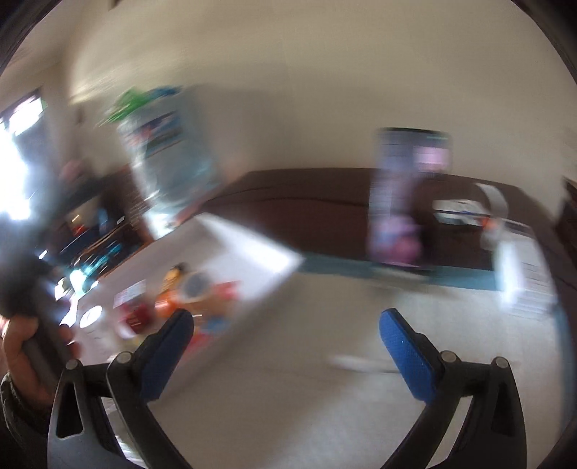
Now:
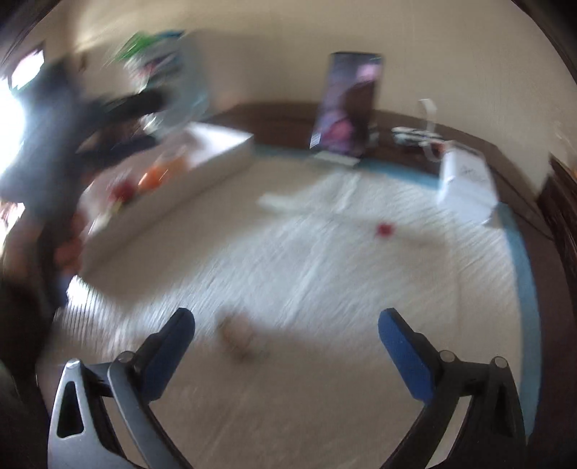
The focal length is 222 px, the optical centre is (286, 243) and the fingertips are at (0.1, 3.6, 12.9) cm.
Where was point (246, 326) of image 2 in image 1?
out of view
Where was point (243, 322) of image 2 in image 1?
out of view
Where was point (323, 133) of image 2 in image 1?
[383, 243]
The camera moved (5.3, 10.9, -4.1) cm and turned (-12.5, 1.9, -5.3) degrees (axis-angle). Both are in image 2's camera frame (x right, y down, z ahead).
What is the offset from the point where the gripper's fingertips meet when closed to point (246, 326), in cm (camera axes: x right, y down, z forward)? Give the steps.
Match in image 1: out of view, so can't triangulate
Depth ≈ 12.8 cm
Right of the camera ≈ -2.5 cm
Down from the camera ≈ 5.1 cm
Offset = (right, down, depth) - fingertips = (-2.5, 5.1, 12.8) - (0.1, 3.6, 12.9) = (-2.6, 1.5, -0.1) cm
Between the fingers? maybe
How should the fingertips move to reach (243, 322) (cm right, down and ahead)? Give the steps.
Match in image 1: out of view, so can't triangulate
Depth ≈ 13.0 cm
Right of the camera ≈ -2.7 cm
Down from the camera ≈ 4.9 cm
Offset = (right, down, depth) - fingertips = (-2.7, 4.9, 13.0) - (0.1, 3.6, 12.9) = (-2.8, 1.3, 0.1) cm
Between the fingers? maybe
